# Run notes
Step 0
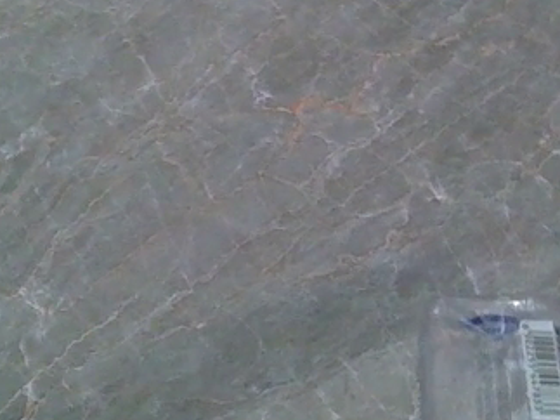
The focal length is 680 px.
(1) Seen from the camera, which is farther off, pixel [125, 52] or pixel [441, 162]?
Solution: pixel [125, 52]
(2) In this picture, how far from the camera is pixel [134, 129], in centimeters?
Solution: 34.5
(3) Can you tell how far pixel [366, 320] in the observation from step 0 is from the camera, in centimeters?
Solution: 28.2
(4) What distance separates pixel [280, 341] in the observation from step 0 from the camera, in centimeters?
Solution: 28.5
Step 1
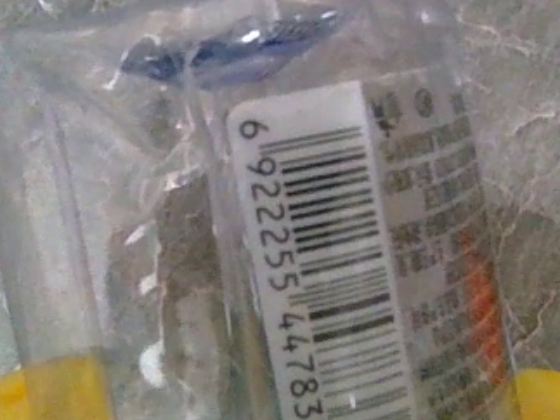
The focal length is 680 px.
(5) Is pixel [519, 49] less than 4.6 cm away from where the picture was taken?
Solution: No
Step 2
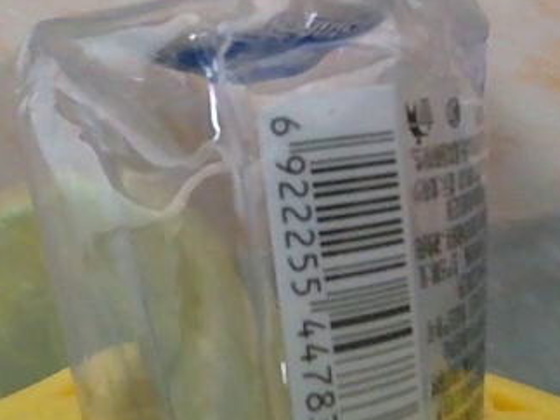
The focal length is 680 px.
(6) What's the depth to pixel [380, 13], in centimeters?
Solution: 7.0
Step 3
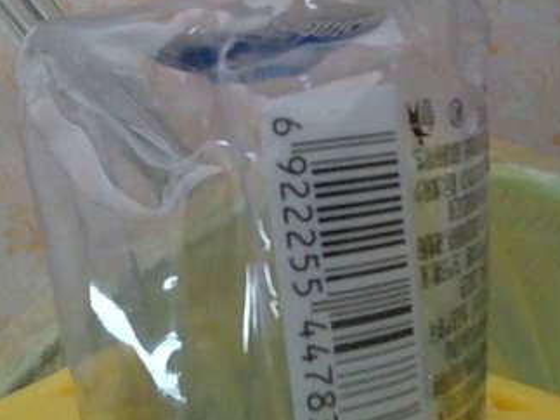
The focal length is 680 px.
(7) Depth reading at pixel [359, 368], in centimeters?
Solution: 6.3
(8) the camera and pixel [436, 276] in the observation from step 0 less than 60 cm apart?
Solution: Yes
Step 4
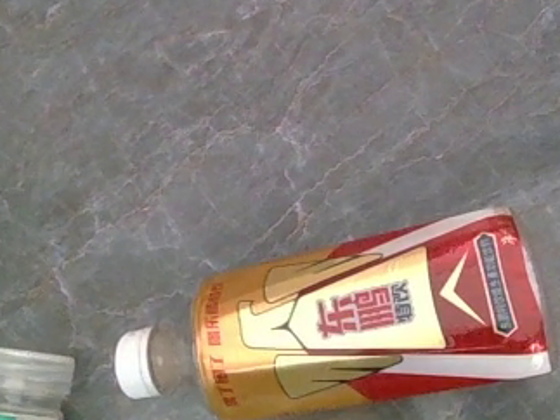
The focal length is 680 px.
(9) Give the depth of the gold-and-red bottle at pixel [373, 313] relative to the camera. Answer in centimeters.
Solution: 26.2
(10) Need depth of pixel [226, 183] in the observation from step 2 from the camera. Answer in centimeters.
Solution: 6.7
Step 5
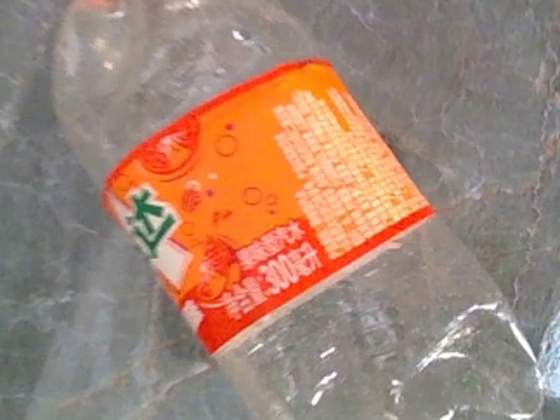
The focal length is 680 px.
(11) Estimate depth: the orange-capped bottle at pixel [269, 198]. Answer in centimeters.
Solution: 12.5
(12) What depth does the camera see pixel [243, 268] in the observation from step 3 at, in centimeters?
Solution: 6.6
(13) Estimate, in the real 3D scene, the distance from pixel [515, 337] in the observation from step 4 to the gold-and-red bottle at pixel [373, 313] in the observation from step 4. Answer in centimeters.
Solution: 5.2
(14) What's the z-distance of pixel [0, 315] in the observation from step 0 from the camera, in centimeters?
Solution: 31.3
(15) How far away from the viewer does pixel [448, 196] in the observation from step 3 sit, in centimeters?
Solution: 6.5
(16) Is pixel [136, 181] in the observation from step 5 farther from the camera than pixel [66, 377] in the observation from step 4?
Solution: No
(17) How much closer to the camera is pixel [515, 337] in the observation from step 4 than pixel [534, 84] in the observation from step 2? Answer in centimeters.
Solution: 18.3
